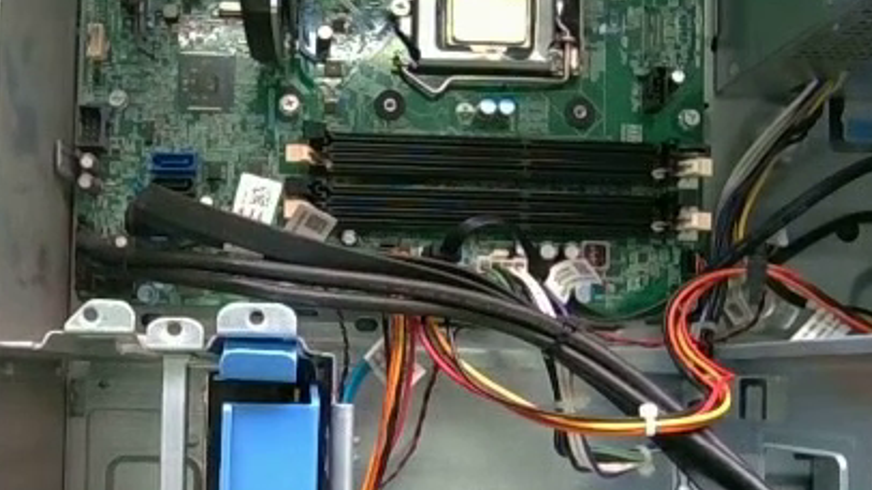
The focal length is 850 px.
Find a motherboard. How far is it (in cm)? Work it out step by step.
Pixel: (376, 39)
Edges: (80, 74), (703, 74)
Size in the image = 703 - 80 = 623 px
Physical size ≈ 24.5 cm
Distance from the camera = focal length · physical size / size in the image = 850 · 24.5 / 623 = 33.4 cm
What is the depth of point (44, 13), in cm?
28.7
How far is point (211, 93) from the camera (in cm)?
32.8
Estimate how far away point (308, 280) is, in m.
0.256
